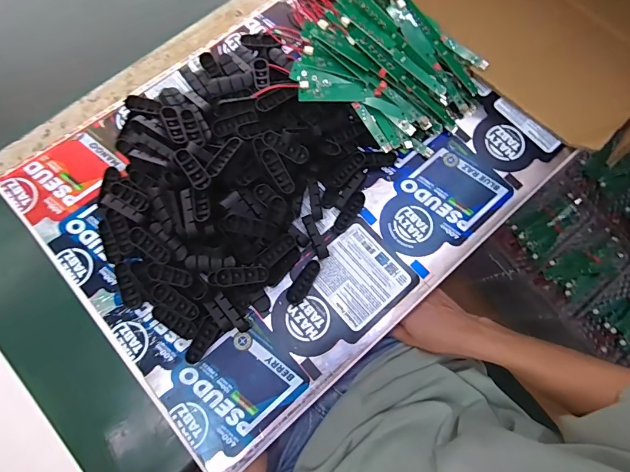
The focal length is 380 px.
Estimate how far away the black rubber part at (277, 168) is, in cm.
37.2
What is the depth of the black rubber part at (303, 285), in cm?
38.1
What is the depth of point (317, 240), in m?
0.383
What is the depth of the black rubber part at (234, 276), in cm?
36.3
